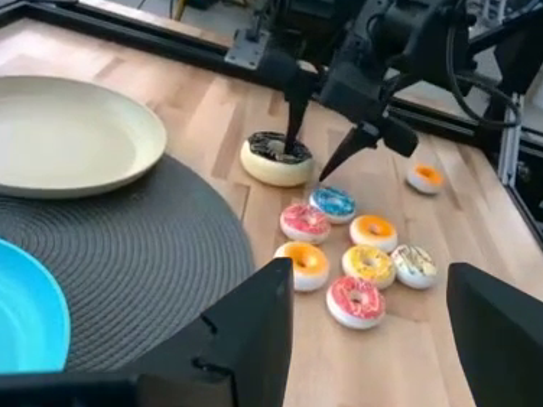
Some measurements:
Tell me the distance from the viewpoint to point (220,84). Report lengths in centimeters.
Answer: 64.4
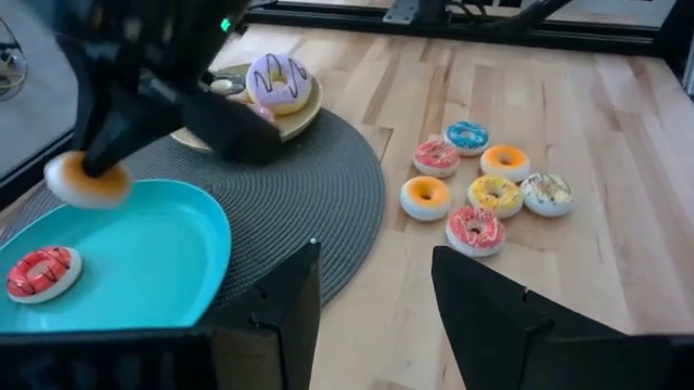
Tell me the distance from the viewpoint to point (166,277). Report lengths in centimeters.
Answer: 29.2
